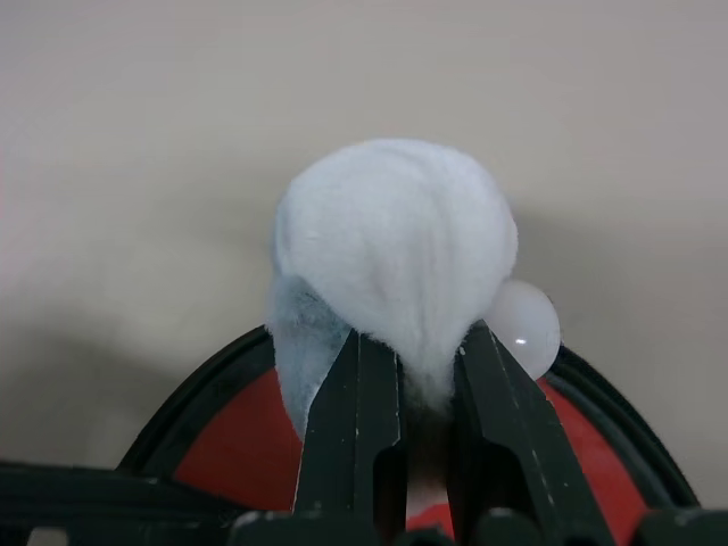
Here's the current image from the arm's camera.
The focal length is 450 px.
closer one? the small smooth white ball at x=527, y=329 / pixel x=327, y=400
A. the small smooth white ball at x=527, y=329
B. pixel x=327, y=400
B
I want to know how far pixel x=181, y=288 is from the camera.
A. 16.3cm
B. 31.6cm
A
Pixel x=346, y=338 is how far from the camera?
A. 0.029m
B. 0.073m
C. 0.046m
B
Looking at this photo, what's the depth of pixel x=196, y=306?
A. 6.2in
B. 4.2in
A
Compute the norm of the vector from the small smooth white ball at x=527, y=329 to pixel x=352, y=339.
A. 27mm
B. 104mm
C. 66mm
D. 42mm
D
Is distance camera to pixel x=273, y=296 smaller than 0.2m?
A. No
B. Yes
B
